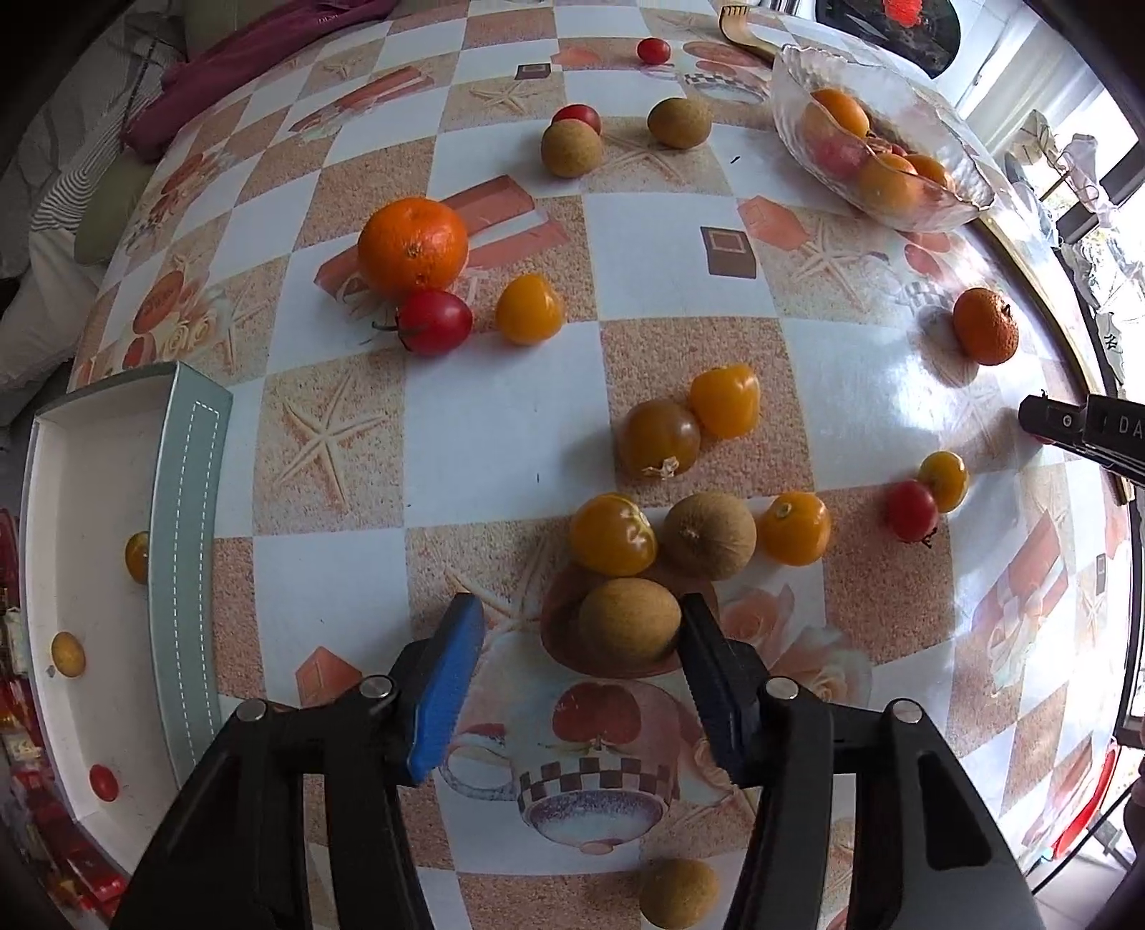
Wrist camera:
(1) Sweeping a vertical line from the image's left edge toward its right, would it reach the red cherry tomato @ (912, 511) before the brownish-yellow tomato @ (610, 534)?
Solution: No.
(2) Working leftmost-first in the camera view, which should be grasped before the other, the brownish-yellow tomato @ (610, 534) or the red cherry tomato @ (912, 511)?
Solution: The brownish-yellow tomato.
